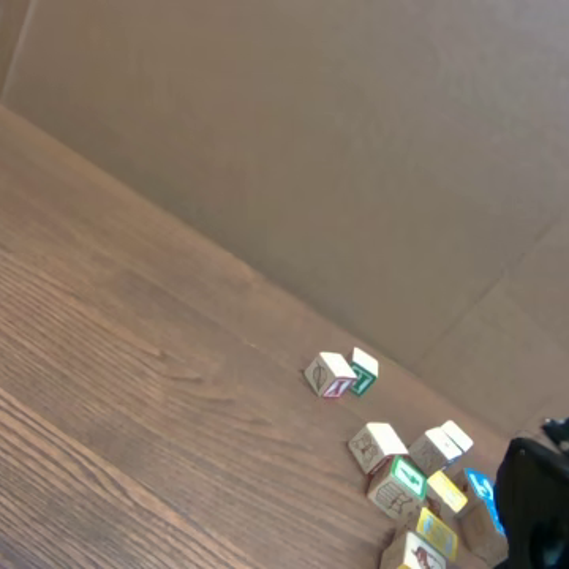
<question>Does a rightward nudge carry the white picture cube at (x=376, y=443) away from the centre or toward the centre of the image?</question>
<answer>Away from the centre</answer>
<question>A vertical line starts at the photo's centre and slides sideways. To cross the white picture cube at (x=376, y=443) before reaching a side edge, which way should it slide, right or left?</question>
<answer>Right</answer>
